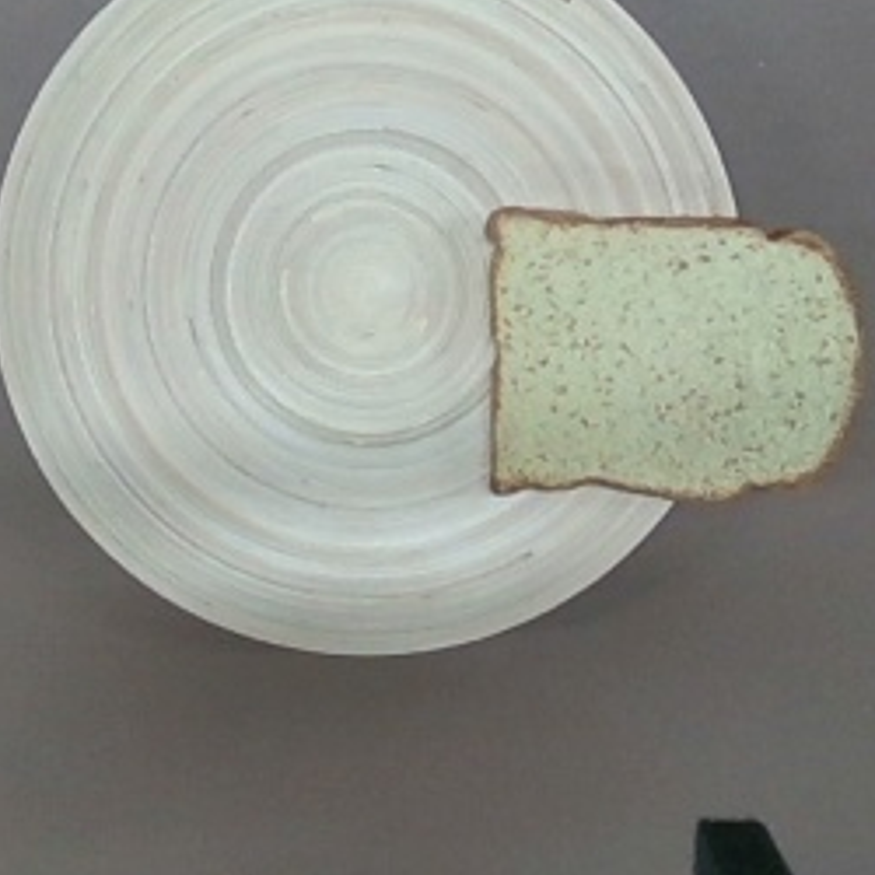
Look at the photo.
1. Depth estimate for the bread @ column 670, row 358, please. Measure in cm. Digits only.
52.0
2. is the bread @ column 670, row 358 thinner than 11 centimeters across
nope
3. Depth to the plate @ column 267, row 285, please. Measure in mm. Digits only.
561
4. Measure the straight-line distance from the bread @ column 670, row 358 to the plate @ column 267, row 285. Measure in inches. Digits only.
6.5
